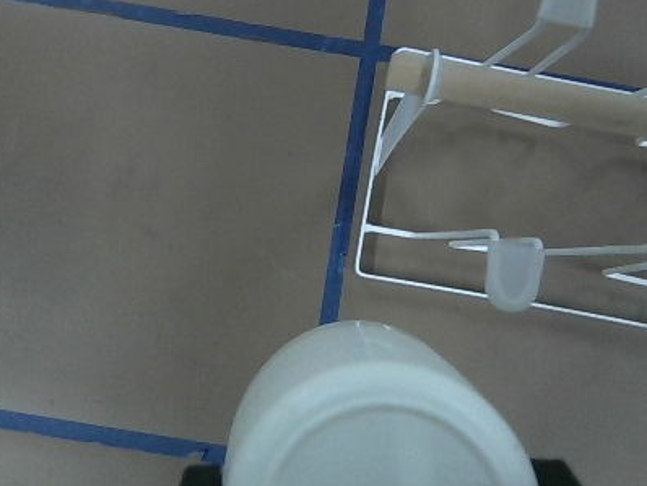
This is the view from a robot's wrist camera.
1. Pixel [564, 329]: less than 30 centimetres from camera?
No
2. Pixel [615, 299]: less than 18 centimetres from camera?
No
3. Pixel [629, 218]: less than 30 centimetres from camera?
No
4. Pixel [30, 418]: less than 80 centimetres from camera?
Yes
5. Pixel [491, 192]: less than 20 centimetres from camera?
No
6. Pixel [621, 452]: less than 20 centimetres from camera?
No
